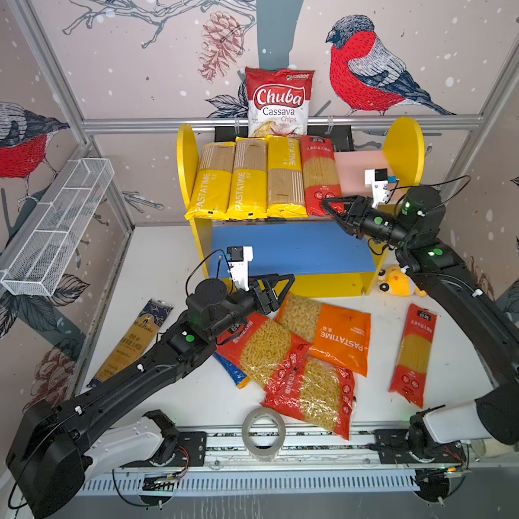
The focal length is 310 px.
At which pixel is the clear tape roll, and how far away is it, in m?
(268, 411), 0.764 m
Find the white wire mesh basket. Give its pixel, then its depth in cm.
(76, 201), 86.9 cm
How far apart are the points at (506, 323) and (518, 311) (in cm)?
49.8
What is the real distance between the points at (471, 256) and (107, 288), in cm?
123.7
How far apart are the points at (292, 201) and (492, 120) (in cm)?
71.1
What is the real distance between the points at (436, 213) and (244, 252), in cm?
35.5
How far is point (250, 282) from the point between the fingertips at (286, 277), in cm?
9.5
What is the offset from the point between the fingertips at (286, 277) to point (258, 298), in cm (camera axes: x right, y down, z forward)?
-6.1, 3.3, -8.5
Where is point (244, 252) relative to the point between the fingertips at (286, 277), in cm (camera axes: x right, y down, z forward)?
-9.0, -5.5, -5.6
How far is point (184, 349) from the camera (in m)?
0.55
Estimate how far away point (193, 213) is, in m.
0.67
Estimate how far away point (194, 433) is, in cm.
76.6
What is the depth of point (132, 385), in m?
0.48
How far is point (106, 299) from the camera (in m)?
1.08
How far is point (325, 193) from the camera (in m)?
0.69
